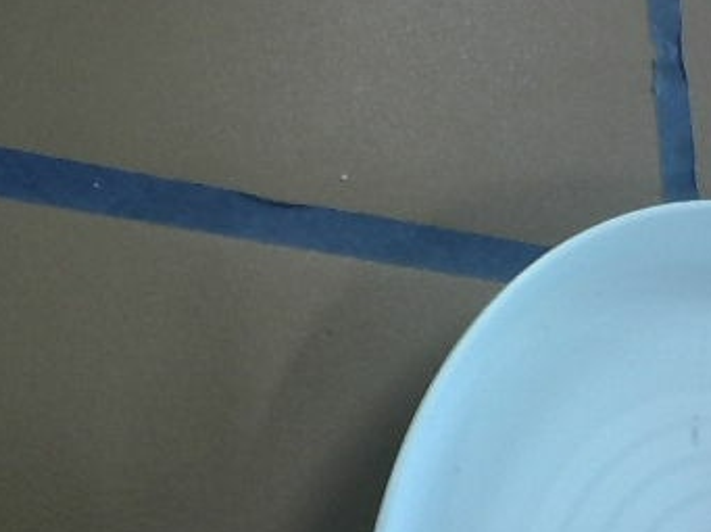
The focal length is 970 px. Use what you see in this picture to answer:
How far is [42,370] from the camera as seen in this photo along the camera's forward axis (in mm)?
171

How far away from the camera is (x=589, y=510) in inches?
7.75

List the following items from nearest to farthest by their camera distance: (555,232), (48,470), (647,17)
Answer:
1. (48,470)
2. (555,232)
3. (647,17)

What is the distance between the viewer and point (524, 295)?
0.611 feet

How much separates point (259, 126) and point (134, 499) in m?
0.077

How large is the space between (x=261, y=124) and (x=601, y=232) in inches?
2.80

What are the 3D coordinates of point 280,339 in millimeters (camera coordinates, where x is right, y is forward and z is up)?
(-15, 189, -14)

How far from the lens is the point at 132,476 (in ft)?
0.567

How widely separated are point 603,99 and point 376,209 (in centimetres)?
6.7

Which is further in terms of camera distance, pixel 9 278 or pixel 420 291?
pixel 420 291

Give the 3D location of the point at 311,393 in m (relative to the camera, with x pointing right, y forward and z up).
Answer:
(-0.008, 0.188, -0.024)

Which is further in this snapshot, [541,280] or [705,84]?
[705,84]

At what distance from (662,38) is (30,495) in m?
0.179

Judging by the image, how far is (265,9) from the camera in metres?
0.206

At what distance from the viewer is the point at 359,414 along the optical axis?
190 mm

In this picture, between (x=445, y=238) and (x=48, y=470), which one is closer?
(x=48, y=470)

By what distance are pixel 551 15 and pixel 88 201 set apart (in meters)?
0.120

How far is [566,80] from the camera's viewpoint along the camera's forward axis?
228 millimetres

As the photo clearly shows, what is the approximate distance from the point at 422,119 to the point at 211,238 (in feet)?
0.182

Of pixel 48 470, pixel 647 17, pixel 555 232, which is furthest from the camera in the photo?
pixel 647 17

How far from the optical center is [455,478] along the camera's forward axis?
0.182 meters

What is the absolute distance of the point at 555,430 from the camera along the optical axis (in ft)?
0.640

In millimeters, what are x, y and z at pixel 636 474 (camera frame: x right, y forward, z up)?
(56, 203, -41)
